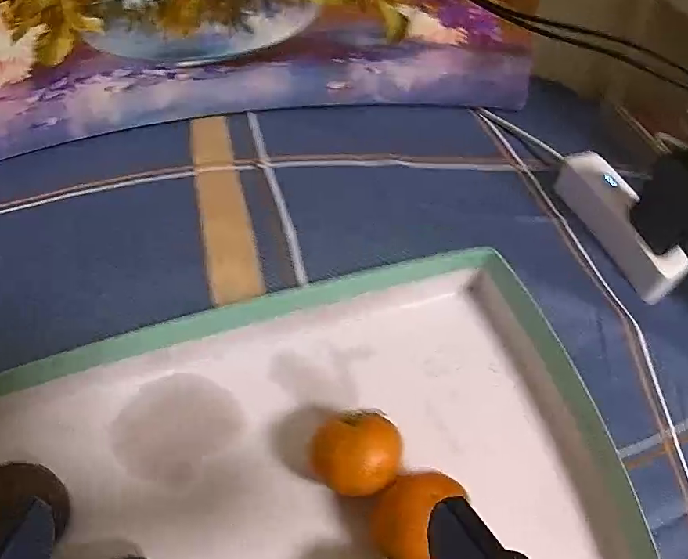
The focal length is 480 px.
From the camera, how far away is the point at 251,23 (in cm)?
31.2

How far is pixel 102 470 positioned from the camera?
17.2 centimetres

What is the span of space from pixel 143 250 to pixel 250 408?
4.34 inches

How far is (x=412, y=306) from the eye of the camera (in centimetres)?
24.8

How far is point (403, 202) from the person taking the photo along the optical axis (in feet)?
0.986

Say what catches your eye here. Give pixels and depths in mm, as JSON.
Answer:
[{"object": "white power strip", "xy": [623, 225], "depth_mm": 297}]

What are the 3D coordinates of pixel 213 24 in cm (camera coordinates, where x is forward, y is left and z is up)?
(30.3, 8.1, 18.7)

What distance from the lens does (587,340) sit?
25.3 centimetres

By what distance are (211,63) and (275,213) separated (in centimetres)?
14.2

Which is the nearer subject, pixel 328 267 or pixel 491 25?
pixel 328 267

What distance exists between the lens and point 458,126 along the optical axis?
380 millimetres

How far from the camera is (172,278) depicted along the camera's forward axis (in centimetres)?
23.7

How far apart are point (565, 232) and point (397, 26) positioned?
7.71 inches

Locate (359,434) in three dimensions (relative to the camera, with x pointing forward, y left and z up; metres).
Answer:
(0.170, -0.007, -0.056)

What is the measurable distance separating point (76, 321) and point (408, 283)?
6.63 inches

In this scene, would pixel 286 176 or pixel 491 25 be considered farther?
pixel 491 25

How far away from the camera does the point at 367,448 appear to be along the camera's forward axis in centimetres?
16.7

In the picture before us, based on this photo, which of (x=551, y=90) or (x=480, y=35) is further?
(x=551, y=90)
